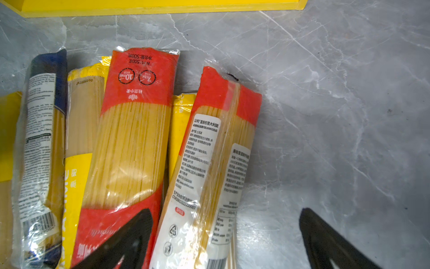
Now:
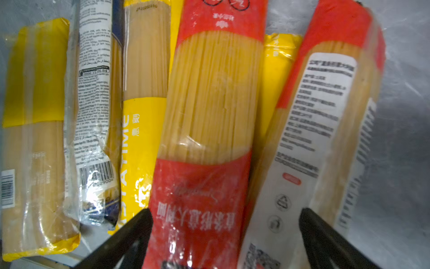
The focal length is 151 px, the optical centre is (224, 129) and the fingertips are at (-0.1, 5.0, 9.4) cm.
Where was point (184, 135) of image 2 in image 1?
[102, 186]
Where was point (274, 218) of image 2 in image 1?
[167, 244]
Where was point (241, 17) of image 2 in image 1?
[149, 90]
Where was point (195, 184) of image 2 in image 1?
[108, 225]
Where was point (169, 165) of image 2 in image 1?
[89, 212]
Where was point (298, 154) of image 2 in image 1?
[184, 191]
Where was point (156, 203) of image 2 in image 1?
[78, 245]
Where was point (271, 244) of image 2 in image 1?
[164, 265]
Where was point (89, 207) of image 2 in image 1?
[29, 256]
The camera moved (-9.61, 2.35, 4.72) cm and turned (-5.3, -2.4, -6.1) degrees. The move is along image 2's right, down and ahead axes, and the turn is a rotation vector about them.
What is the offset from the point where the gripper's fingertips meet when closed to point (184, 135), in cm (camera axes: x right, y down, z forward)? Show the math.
Match in image 1: (102, 186)
Lens distortion: small
With the camera's turn undone = (102, 186) rotated by (5.3, 2.4, 6.1) degrees = (111, 157)
Parallax in x = 111 - 184 = -73 px
Pixels from centre = 111 - 224 = -113 px
Depth = (focal length * move right - pixels from centre * move ahead) / parallax = (151 * (-9.61) - (-113) * 4.72) / (-73) = (-1451.11 - (-533.36)) / (-73) = -917.75 / (-73) = 12.6 cm
Right of the camera = (x - centre x) * depth / focal length = (184 - 224) * 12.6 / 151 = -3.3 cm
Down from the camera = (y - centre y) * depth / focal length = (135 - 129) * 12.6 / 151 = 0.5 cm
From the fingertips = (right, down, depth) - fingertips = (-3.3, 0.5, 12.6) - (-0.1, 5.0, 9.4) = (-3.2, -4.5, 3.2) cm
Would closing now pinch that exact spot? no
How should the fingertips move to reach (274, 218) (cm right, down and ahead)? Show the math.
Match in image 1: (167, 244)
Lens distortion: small
With the camera's turn undone = (167, 244) rotated by (5.3, 2.4, 6.1) degrees = (167, 216)
Parallax in x = 167 - 274 = -107 px
Pixels from centre = 167 - 224 = -57 px
Depth = (focal length * move right - pixels from centre * move ahead) / parallax = (151 * (-9.61) - (-57) * 4.72) / (-107) = (-1451.11 - (-269.04)) / (-107) = -1182.07 / (-107) = 11.0 cm
Right of the camera ≈ 3.7 cm
Down from the camera ≈ 6.1 cm
From the fingertips = (right, down, depth) - fingertips = (3.7, 6.1, 11.0) - (-0.1, 5.0, 9.4) = (3.8, 1.1, 1.6) cm
Would closing now pinch that exact spot? maybe
